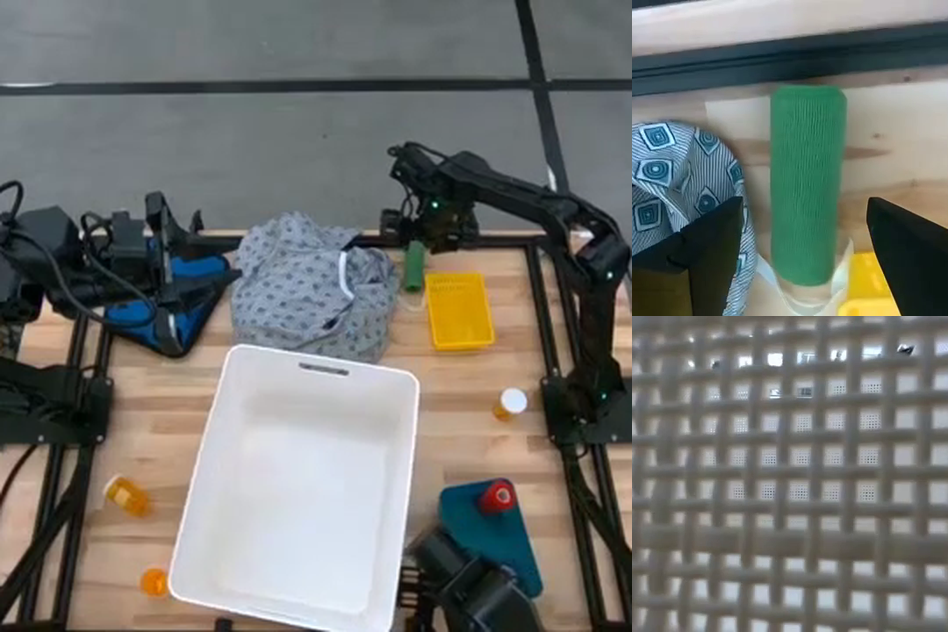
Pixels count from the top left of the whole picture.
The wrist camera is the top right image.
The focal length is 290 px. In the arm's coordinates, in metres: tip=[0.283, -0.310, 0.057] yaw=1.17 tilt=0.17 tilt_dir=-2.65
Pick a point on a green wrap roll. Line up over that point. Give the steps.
Green wrap roll: pixel (806, 180)
Where the gripper would land: (809, 181)
Gap right in the picture ≈ -0.002 m
Gap up in the picture ≈ 0.000 m
Picture right, in the arm's axes = (cos(yaw), sin(yaw)) = (cos(1.17), sin(1.17)) = (0.390, 0.921)
Picture up, in the arm's axes = (-sin(yaw), cos(yaw)) = (-0.921, 0.390)
Move = gap right · picture right + gap up · picture up = -0.002 · (0.390, 0.921) + 0.000 · (-0.921, 0.390) = (-0.001, -0.002) m
Goal = tip + move = (0.283, -0.310) + (-0.001, -0.002) = (0.282, -0.312) m
Length of the move = √((-0.001)² + (-0.002)²) = 0.002 m
Lined up to begin with (within 0.02 m)? 0.002 < 0.02, so yes
